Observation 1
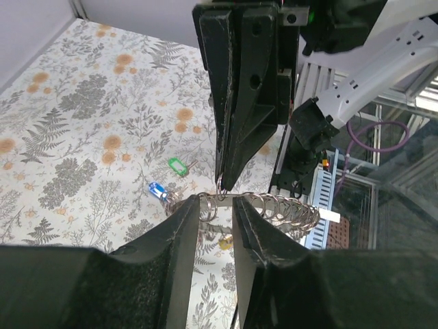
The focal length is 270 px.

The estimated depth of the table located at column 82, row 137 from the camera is 60.9 cm.
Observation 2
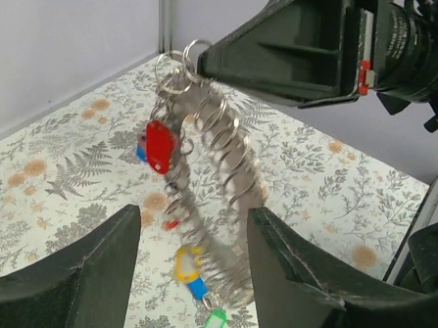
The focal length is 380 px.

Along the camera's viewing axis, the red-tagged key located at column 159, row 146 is 21.5 cm out.
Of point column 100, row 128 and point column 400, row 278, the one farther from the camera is point column 100, row 128.
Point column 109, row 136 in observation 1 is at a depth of 61.4 cm.
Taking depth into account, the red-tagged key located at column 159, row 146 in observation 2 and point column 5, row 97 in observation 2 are 65.5 cm apart.
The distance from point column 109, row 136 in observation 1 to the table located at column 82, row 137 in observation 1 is 6.2 cm.
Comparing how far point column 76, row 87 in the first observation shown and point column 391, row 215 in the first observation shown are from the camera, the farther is point column 391, row 215 in the first observation shown.
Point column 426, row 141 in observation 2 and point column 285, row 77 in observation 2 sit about 67.0 cm from each other.
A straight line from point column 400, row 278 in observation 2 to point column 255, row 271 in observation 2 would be 53.7 cm long.
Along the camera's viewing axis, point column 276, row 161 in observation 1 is 60.5 cm out.
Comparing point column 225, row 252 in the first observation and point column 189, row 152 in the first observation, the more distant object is point column 189, row 152 in the first observation.
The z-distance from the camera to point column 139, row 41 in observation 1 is 78.1 cm.
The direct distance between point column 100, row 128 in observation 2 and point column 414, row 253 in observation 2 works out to 60.2 cm.
